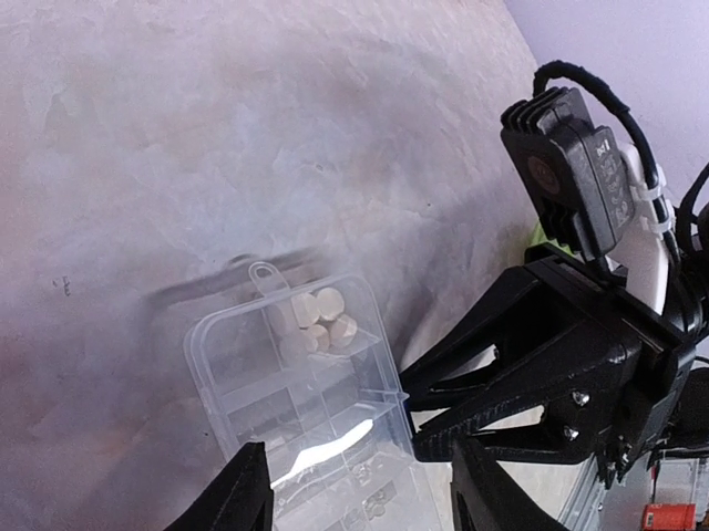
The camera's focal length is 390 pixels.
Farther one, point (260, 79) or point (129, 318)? point (260, 79)
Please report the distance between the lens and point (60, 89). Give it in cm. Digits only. 9.6
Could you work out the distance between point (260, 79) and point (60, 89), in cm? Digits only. 8.3
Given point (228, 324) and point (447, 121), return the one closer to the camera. point (228, 324)
